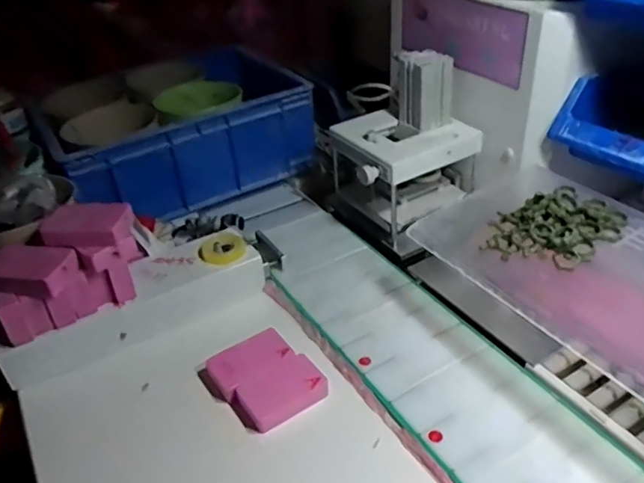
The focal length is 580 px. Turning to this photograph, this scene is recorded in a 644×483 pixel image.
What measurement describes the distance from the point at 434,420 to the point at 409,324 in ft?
0.37

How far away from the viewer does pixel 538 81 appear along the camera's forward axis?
1.895 feet

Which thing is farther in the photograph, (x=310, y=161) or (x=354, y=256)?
(x=310, y=161)

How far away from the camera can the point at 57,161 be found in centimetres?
62.1

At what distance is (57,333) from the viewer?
51.9cm

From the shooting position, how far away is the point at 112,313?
1.758 ft

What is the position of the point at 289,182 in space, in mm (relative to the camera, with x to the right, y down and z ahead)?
(-45, -83, 806)

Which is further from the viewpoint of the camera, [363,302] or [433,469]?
[363,302]

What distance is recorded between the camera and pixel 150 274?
1.909ft

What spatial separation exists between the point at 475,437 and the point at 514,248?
0.15 metres

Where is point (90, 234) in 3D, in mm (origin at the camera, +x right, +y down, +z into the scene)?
(-195, -6, 490)

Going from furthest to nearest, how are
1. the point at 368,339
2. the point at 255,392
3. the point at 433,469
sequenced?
the point at 368,339
the point at 255,392
the point at 433,469

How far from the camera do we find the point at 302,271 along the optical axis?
2.046 feet

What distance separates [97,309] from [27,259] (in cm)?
7.4

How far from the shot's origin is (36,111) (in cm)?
70.1

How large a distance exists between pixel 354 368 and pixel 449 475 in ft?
0.41

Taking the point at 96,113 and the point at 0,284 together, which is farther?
the point at 96,113

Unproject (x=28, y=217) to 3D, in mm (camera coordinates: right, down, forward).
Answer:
(-263, -22, 519)

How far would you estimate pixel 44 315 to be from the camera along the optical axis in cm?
50.5

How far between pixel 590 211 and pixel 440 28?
306 millimetres

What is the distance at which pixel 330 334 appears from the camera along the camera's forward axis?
1.812 ft

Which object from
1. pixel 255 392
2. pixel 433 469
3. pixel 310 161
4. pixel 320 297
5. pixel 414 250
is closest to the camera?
pixel 433 469

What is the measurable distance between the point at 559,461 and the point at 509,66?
37.7cm
